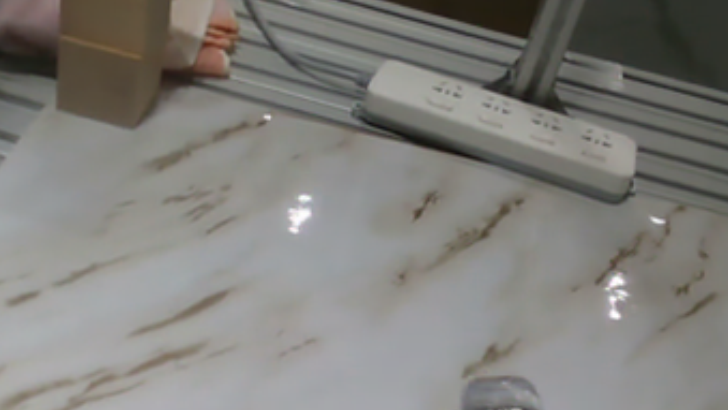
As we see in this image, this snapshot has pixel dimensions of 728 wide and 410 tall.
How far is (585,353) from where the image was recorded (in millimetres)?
618

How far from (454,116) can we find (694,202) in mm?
210

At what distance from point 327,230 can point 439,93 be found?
192 mm

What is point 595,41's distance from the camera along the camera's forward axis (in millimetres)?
2141

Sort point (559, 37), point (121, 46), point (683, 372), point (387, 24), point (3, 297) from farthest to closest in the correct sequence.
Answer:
point (387, 24) → point (559, 37) → point (121, 46) → point (683, 372) → point (3, 297)

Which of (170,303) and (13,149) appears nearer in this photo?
(170,303)

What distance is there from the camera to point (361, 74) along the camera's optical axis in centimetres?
85.5

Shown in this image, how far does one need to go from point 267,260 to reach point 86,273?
0.113 m

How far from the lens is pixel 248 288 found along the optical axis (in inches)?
23.58

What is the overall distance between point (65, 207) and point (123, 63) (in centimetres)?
11.7

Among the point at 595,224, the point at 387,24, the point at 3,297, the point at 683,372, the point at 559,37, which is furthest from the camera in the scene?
the point at 387,24

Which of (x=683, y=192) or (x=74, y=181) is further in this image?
(x=683, y=192)

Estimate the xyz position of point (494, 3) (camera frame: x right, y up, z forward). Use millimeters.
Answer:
(315, 486, 2363)

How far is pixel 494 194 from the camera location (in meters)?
0.741

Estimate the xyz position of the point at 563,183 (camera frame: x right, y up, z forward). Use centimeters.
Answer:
(15.7, 1.7, 76.8)

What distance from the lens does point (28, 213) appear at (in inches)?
24.09

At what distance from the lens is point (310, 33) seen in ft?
2.938

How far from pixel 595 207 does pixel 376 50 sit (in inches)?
10.28

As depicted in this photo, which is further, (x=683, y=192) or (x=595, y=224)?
(x=683, y=192)

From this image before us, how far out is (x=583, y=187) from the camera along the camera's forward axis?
0.765m

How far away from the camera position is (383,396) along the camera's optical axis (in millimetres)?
551

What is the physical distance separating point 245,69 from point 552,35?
0.256 metres

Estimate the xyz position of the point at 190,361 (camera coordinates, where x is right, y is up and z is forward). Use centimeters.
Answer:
(-9.8, -8.8, 54.1)
